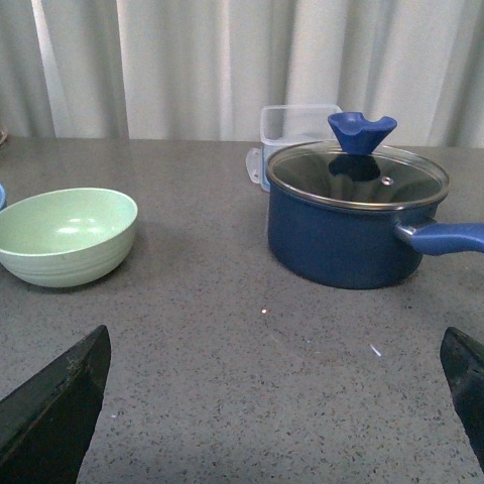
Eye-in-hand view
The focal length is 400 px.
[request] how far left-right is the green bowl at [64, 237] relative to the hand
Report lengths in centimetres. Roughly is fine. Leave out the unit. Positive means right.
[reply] -19
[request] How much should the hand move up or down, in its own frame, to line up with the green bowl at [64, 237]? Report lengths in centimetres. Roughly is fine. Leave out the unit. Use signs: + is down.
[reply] 14
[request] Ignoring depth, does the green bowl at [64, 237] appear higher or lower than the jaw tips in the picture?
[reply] higher
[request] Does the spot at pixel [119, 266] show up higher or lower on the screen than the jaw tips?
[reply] higher
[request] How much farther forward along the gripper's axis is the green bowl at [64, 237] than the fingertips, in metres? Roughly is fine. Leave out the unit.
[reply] 0.30
